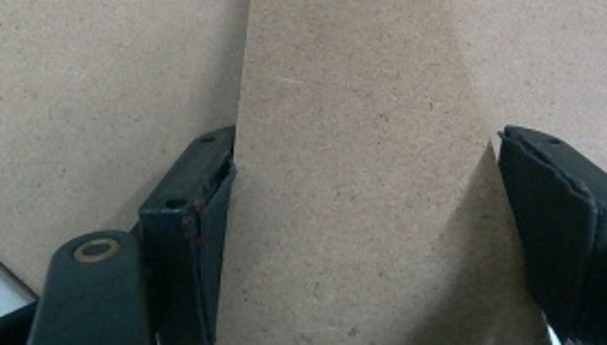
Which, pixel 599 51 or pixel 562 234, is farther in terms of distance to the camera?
pixel 599 51

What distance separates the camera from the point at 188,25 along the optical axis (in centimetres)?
14.4

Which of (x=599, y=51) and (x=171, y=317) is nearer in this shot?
(x=171, y=317)

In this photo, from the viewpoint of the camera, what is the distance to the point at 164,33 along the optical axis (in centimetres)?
14.3

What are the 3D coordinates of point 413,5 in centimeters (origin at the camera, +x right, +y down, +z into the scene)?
(2.6, -4.0, 10.9)

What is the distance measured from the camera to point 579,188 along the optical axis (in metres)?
0.070

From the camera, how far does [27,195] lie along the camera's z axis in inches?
5.19

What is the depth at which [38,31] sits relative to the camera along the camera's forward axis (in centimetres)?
14.2

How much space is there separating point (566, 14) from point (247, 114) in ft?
0.375

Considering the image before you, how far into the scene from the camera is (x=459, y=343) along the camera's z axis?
0.077 metres

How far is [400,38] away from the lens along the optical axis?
0.102 m

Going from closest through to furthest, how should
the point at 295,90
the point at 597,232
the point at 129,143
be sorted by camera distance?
the point at 597,232 → the point at 295,90 → the point at 129,143

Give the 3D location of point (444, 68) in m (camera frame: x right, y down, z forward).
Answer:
(0.030, -0.022, 0.099)

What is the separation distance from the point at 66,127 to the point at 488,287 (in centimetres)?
11.8

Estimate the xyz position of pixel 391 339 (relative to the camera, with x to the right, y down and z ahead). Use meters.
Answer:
(0.014, 0.027, 0.077)

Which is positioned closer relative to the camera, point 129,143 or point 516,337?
point 516,337

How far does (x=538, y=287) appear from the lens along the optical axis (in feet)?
0.254

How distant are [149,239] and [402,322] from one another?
0.042 meters

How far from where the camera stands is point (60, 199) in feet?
0.430

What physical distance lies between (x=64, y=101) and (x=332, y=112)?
87 millimetres

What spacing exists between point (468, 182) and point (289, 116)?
37mm

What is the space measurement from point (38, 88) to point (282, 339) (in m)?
0.109

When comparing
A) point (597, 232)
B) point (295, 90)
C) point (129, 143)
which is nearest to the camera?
point (597, 232)
